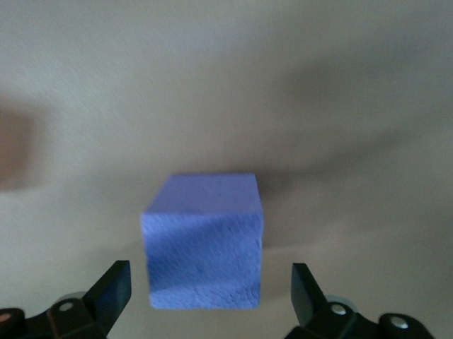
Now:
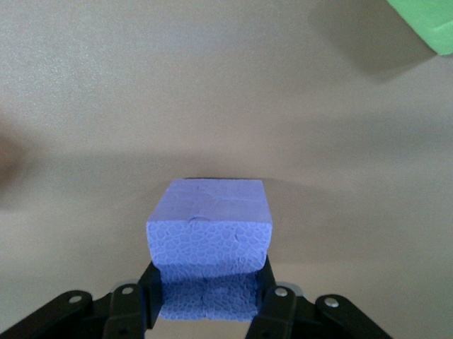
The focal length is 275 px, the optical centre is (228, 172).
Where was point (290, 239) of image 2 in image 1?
[332, 134]
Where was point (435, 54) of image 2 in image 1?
out of view
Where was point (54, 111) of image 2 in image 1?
[42, 63]
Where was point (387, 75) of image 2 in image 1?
out of view
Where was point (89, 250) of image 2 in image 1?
[124, 207]
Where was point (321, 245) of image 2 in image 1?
[370, 130]
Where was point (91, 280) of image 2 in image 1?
[136, 238]
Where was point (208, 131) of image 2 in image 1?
[206, 32]
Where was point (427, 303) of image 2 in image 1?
out of view
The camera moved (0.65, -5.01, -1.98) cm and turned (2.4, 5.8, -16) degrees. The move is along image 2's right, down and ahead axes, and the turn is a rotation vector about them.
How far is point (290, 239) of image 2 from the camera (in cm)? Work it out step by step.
Match in image 1: (332, 134)
Lens distortion: small
With the camera's turn undone = (332, 134) rotated by (-2.4, -5.8, 16) degrees = (306, 172)
Disparity in y = 172 − 239 = -67 px
Pixels from centre = 172 − 172 = 0 px
Depth = (focal length × move down − pixels from centre × move ahead) ÷ disparity = (275 × (-5.01) − 0 × (-1.98)) ÷ (-67) = (-1377.75 − 0) ÷ (-67) = -1377.75 ÷ (-67) = 20.6 cm
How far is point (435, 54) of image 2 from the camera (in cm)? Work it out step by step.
Match in image 1: out of view, so can't triangulate
Depth by eye ≈ 16.7 cm
